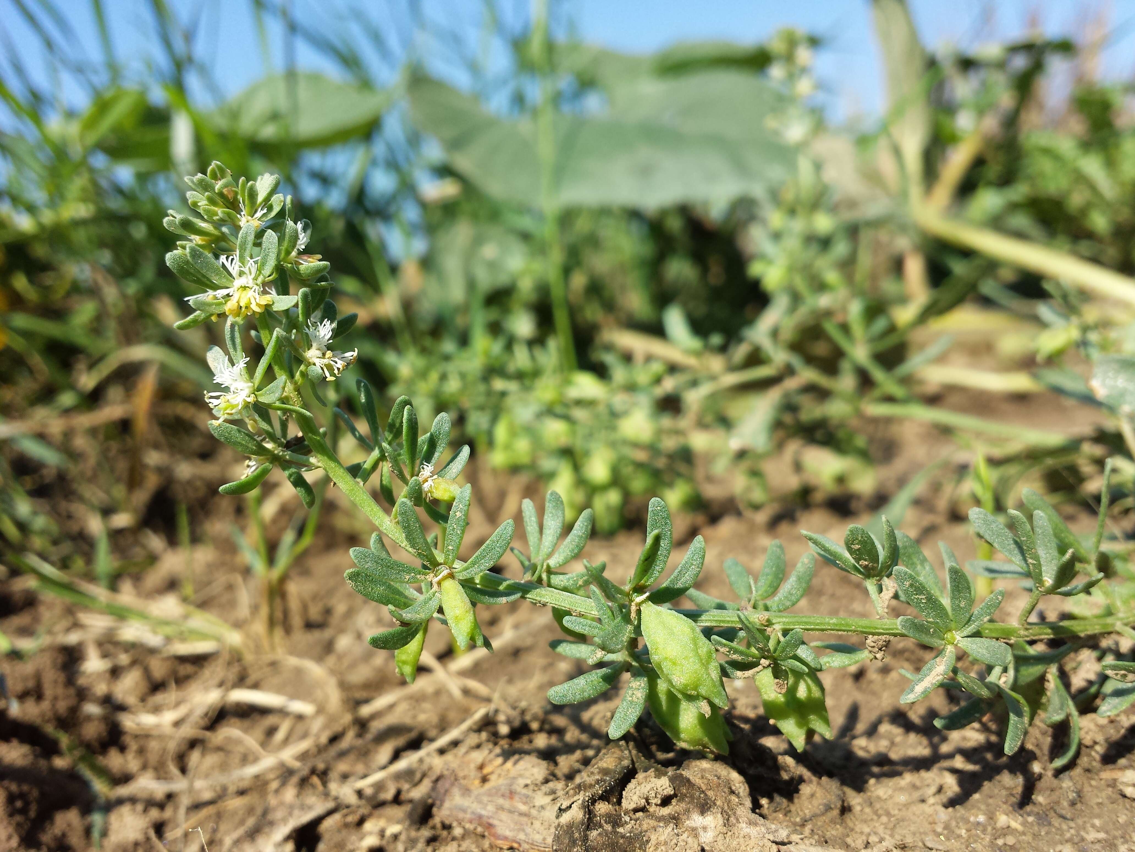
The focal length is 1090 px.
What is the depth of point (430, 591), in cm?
11.6
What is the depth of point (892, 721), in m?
0.146
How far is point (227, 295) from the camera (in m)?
0.116
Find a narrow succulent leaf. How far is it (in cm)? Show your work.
Position in the image: (1102, 507)
Endpoints: (1095, 553), (1110, 459)
Size in the image = √((1110 − 1095)² + (553 − 459)²) = 95 px
Physical size ≈ 1.1 cm
Distance from the camera = focal length × physical size ÷ size in the image = 1090 × 1.1 ÷ 95 = 12.6 cm
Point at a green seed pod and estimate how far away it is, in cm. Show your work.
Position in the image: (682, 654)
Endpoints: (644, 603), (723, 707)
Size in the image = √((723 − 644)² + (707 − 603)²) = 131 px
Physical size ≈ 1.4 cm
Distance from the camera = focal length × physical size ÷ size in the image = 1090 × 1.4 ÷ 131 = 11.6 cm
